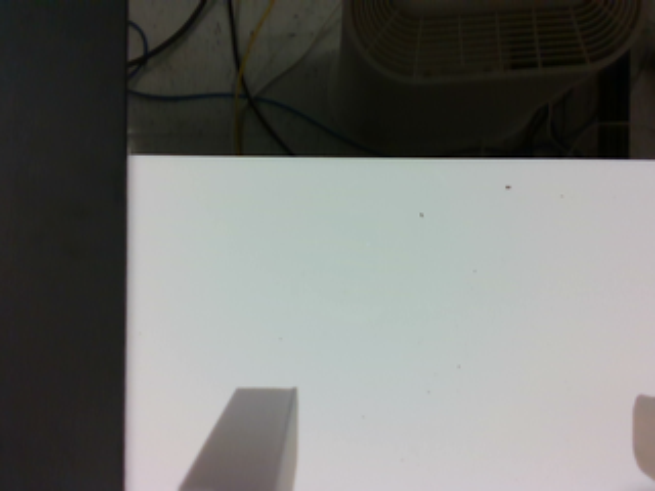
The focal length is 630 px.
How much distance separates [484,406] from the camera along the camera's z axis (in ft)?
1.086

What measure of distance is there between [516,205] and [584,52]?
24.98 inches

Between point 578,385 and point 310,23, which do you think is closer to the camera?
point 578,385

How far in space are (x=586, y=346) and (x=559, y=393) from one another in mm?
28

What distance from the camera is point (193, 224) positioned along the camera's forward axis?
330 mm

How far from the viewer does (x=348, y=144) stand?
4.290ft

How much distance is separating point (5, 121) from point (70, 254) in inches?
3.02

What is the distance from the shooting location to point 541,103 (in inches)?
40.73

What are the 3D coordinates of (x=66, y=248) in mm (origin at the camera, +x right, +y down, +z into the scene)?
(-136, 2, 329)

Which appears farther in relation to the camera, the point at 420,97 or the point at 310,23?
the point at 310,23

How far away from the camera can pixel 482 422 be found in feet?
1.086

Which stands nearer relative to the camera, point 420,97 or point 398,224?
point 398,224

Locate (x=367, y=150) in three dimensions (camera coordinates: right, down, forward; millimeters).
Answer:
(80, -195, 1307)

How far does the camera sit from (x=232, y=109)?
4.321ft

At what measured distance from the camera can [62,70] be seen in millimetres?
329

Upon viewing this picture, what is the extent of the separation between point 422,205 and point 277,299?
91 millimetres

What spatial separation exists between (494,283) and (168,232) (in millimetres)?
173

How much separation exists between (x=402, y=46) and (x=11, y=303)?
0.669 meters

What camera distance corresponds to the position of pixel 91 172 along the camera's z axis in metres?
0.329

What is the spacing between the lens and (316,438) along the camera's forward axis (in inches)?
13.03

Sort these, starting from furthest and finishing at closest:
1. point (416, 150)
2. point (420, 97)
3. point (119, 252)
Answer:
point (416, 150), point (420, 97), point (119, 252)

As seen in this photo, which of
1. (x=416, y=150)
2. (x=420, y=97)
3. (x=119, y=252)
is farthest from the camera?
(x=416, y=150)

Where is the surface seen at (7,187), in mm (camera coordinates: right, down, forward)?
(-167, -30, 329)
